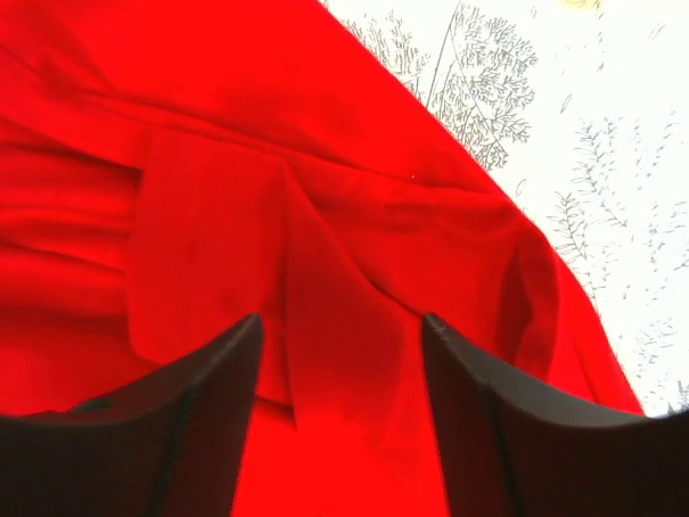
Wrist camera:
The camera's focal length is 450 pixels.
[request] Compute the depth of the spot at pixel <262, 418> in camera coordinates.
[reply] Depth: 18.1 cm.
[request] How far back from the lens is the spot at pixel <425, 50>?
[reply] Maybe 17.2 cm.
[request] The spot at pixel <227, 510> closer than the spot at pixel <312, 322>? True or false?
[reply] true
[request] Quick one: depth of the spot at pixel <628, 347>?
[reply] 20.2 cm from the camera.
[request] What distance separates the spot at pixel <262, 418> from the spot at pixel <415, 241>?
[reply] It comes to 9.4 cm.
